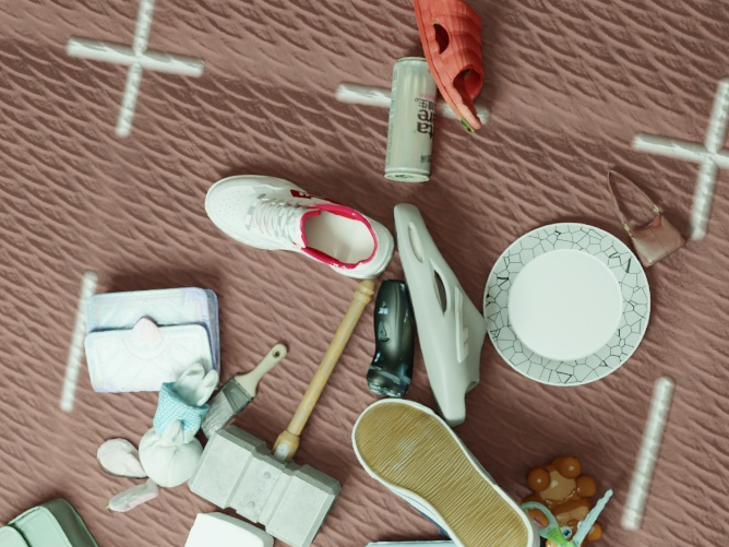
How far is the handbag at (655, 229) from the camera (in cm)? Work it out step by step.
Opposite edges: (611, 168), (662, 259)
Real span parallel to the image plane ≈ 12.1 cm
Span in pixels = √((662 - 611)² + (259 - 168)²) = 104 px
Focal length ≈ 1000 px
Depth = focal length × real span / span in pixels = 1000 × 12.1 / 104 = 116.3 cm
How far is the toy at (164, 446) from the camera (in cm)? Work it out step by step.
Opposite edges: (216, 371), (109, 509)
Real span parallel to the image plane ≈ 21.4 cm
Span in pixels = √((216 - 109)² + (509 - 371)²) = 175 px
Depth = focal length × real span / span in pixels = 1000 × 21.4 / 175 = 122.3 cm
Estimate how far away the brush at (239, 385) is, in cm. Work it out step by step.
Opposite edges: (201, 427), (287, 346)
Real span parallel to the image plane ≈ 14.7 cm
Span in pixels = √((287 - 201)² + (427 - 346)²) = 118 px
Depth = focal length × real span / span in pixels = 1000 × 14.7 / 118 = 124.6 cm
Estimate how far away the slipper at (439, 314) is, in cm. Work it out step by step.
Opposite edges: (411, 204), (460, 423)
Real span parallel to the image plane ≈ 26.1 cm
Span in pixels = √((460 - 411)² + (423 - 204)²) = 224 px
Depth = focal length × real span / span in pixels = 1000 × 26.1 / 224 = 116.5 cm
